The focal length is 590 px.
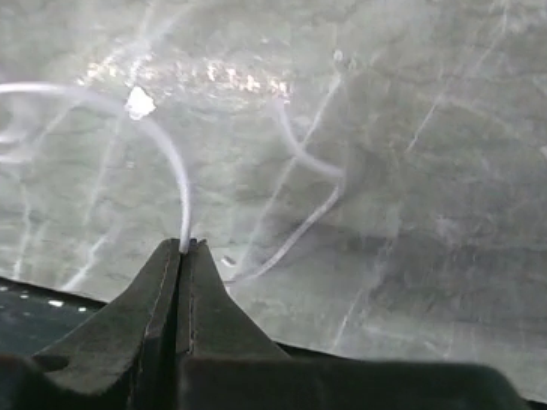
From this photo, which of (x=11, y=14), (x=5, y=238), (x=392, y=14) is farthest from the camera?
(x=5, y=238)

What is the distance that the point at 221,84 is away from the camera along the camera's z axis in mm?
160

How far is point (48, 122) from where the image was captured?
179 mm

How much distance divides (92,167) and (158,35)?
4.9 cm

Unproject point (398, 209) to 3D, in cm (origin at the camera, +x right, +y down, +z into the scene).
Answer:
(3.3, 0.1, 16.2)

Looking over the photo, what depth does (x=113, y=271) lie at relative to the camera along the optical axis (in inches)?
7.72

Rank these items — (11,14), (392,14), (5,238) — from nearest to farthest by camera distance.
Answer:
(392,14)
(11,14)
(5,238)

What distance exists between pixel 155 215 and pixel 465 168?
0.296ft

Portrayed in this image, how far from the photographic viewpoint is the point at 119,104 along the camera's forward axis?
0.559ft

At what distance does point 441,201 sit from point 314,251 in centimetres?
3.8

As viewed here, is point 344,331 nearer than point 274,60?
No

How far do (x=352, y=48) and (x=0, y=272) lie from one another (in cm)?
15.0

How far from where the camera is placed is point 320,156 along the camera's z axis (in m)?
0.162

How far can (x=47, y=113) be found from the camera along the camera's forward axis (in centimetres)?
17.8

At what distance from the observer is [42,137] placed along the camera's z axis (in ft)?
0.596

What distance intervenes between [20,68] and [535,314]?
6.44 inches

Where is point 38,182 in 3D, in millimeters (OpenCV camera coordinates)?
(-78, -7, 190)

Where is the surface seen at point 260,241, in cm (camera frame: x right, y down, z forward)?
(-0.4, 1.1, 17.7)

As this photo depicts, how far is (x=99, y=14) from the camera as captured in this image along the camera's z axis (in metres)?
0.161

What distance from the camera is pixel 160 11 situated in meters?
0.156

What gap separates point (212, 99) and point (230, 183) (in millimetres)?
25
